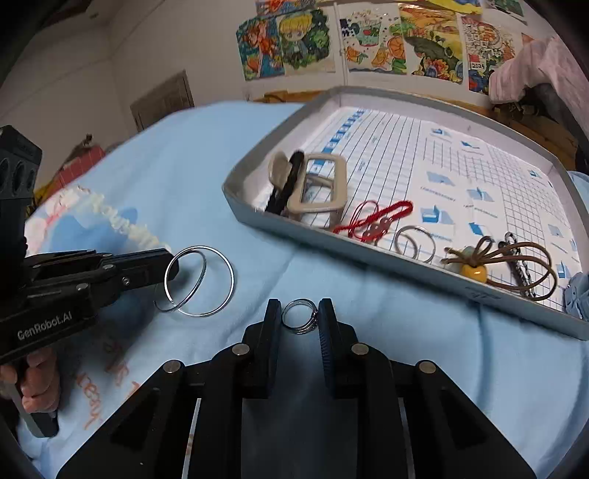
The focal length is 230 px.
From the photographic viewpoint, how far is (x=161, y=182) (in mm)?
216

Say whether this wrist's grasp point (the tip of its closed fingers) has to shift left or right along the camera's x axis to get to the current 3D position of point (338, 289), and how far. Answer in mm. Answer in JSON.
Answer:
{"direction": "right", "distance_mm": 24}

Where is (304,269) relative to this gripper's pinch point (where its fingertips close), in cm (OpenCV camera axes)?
(0.4, -2.4, 1.4)

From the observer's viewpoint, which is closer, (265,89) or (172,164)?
(172,164)

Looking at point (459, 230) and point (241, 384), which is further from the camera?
point (459, 230)

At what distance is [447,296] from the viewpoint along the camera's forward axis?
11.1 cm

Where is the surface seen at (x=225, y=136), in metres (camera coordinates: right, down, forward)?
(-0.087, -0.140, 0.247)

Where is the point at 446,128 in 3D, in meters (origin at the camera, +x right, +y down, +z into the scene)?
(0.197, -0.160, 0.218)

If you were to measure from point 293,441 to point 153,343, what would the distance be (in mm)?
103

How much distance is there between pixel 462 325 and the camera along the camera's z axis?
0.321 feet

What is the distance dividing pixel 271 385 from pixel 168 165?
0.263 meters

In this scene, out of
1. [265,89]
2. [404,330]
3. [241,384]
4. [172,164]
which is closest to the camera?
[241,384]

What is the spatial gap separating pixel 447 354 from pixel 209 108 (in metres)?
0.404

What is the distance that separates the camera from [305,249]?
0.154 meters

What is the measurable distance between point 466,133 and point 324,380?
1.055 feet

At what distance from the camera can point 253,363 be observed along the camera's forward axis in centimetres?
7.2

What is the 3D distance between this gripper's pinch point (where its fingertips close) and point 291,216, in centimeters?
5.9

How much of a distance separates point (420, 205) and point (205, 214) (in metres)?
0.180

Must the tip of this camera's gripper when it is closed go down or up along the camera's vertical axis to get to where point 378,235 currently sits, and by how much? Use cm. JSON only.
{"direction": "up", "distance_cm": 4.6}

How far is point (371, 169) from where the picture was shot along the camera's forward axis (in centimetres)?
18.3

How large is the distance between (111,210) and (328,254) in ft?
0.795

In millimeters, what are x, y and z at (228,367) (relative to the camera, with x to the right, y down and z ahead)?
(-22, 39, 65)

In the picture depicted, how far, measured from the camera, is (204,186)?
210mm

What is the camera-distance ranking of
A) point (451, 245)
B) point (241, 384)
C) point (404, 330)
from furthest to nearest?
1. point (451, 245)
2. point (404, 330)
3. point (241, 384)

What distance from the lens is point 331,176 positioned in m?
0.182

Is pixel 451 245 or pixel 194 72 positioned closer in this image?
pixel 451 245

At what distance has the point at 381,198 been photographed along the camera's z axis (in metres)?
0.163
